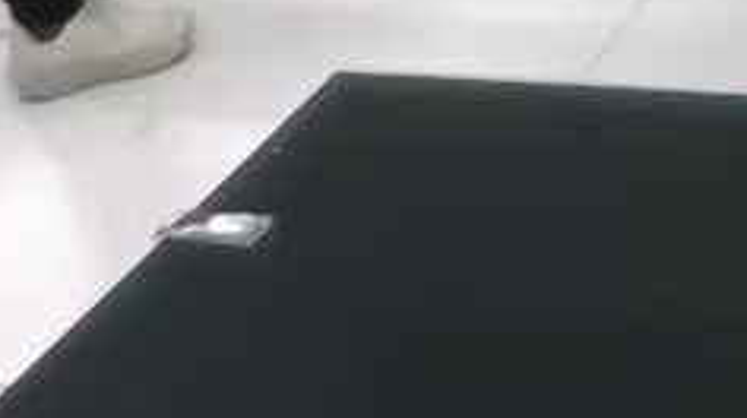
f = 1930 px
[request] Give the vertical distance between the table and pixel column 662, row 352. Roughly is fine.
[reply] 0 cm.
